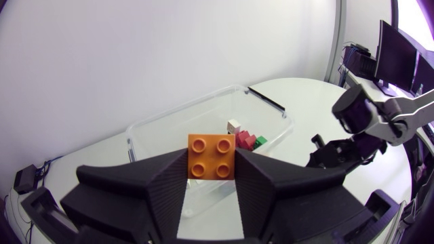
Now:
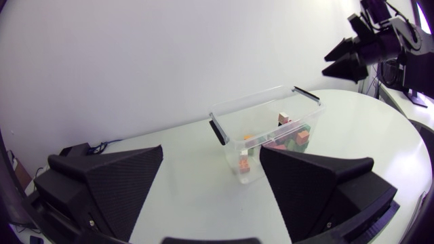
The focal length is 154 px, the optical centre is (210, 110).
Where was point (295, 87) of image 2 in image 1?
[249, 89]
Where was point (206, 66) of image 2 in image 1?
[135, 60]
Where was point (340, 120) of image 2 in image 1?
[306, 118]
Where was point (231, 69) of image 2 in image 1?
[167, 61]
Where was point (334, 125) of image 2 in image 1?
[299, 125]
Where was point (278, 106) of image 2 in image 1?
[226, 112]
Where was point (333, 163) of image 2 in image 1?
on the gripper
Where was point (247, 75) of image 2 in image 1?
[189, 67]
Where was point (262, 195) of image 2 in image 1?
[211, 231]
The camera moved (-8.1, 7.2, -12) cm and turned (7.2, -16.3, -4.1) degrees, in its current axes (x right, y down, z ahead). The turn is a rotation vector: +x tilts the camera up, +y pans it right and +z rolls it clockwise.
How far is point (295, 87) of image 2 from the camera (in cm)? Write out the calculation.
Same point in image 1: (249, 89)
Lens distortion: too large to triangulate
Estimated depth ≈ 42.4 cm
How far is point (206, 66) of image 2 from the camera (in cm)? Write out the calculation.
Same point in image 1: (135, 60)
Lens distortion: too large to triangulate
Estimated depth ≈ 61.8 cm
